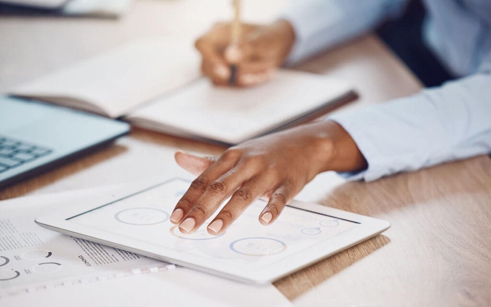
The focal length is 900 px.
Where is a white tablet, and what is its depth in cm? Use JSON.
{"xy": [205, 249], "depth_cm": 68.0}
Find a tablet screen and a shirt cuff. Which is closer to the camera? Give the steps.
Tablet screen: at (206, 245), depth: about 68.6 cm
Shirt cuff: at (362, 144), depth: about 84.2 cm
Compare the depths: 68.6 < 84.2
Answer: tablet screen
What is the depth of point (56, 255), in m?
0.68
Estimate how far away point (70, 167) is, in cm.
85.1
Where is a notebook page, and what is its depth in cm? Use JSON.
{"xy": [239, 107], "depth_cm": 98.3}
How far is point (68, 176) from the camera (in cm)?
83.4
